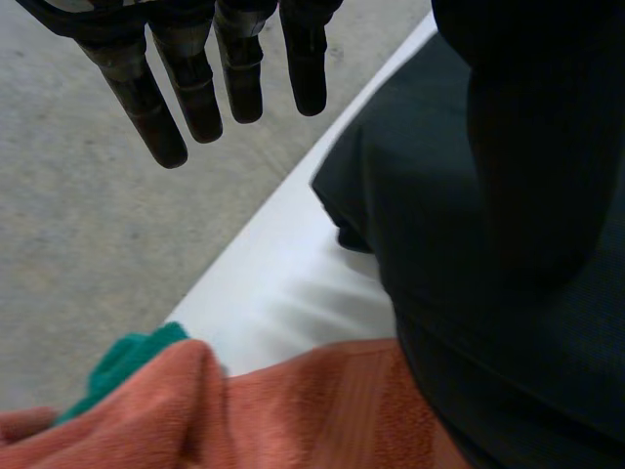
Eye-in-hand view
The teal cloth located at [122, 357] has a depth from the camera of 30.1 cm.
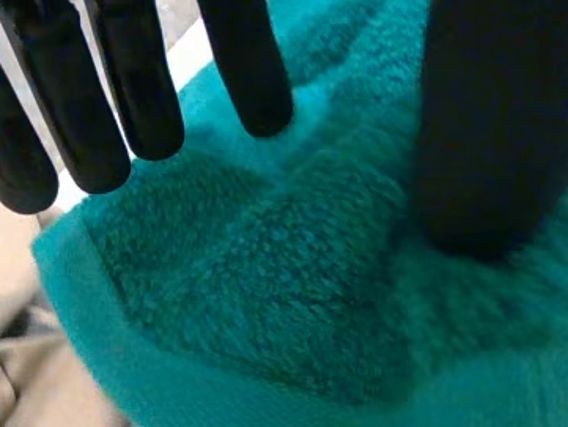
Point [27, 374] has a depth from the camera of 17.6 cm.
